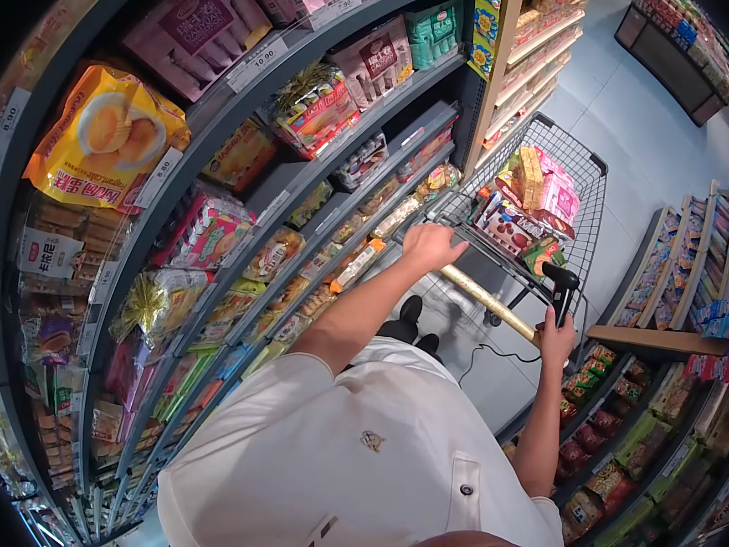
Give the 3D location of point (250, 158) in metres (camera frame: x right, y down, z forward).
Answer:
(-0.265, -0.266, 0.570)

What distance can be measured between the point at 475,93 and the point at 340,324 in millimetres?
834

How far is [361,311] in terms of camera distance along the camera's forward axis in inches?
16.37

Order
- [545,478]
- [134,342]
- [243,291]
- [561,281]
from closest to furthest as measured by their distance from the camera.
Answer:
[545,478] < [561,281] < [134,342] < [243,291]

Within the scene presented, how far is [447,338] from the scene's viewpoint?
1383mm

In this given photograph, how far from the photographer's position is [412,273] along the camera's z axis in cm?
49.8

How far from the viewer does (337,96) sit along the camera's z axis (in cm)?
45.7

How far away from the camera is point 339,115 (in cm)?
52.4

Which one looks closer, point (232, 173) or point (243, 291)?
point (232, 173)

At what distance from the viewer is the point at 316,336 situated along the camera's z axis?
0.371 m

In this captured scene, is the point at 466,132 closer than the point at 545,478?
No

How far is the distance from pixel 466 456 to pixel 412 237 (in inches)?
15.57

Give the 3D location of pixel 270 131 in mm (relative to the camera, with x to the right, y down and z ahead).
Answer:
(-219, -328, 559)

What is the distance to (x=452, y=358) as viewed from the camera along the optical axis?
137.0cm

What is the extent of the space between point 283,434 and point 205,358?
0.846m

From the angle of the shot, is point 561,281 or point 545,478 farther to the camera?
point 561,281

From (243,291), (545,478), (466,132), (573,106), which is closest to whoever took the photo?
(545,478)

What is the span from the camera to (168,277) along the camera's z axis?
0.455m

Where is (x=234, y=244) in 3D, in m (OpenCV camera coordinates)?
(-0.288, -0.066, 0.572)

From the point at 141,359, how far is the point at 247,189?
0.505 metres

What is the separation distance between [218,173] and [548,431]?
82.3 cm

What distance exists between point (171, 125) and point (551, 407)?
0.743 meters

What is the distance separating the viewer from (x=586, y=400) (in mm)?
950
